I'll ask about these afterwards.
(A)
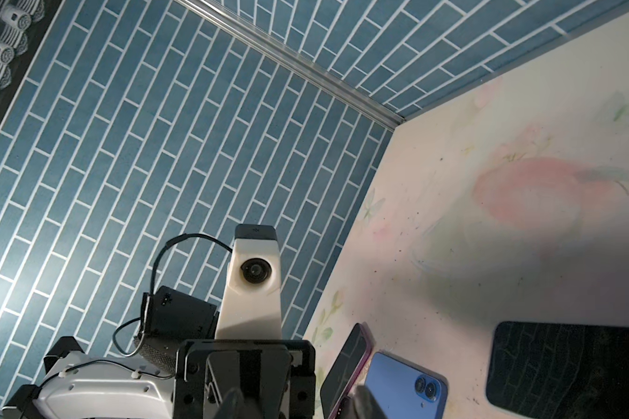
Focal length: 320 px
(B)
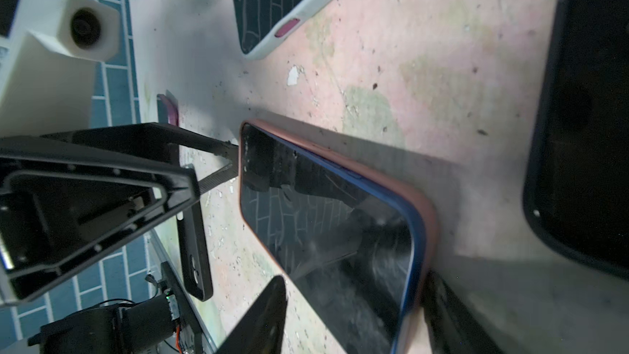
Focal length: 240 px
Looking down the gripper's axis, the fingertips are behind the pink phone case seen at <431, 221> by 0.006m.
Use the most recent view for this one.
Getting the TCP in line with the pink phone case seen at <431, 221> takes 0.030m right and 0.026m up.
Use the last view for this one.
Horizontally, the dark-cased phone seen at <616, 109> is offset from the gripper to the right.
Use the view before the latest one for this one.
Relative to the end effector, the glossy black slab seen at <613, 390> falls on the right.
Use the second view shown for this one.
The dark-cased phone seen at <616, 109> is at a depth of 0.053m.
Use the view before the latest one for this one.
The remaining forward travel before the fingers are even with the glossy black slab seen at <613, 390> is 0.075m.
